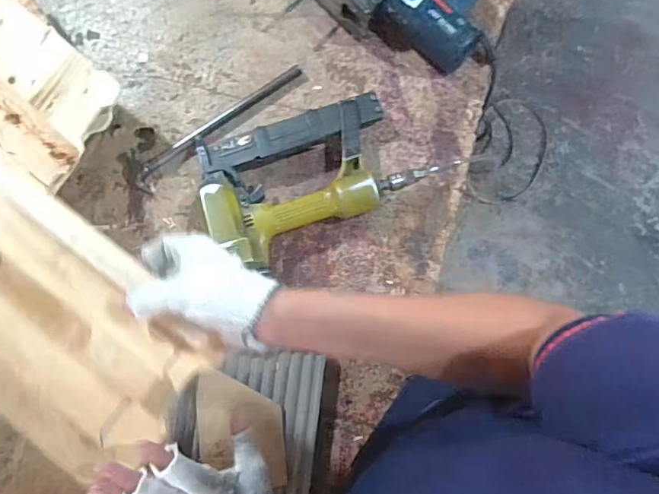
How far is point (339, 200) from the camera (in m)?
0.640
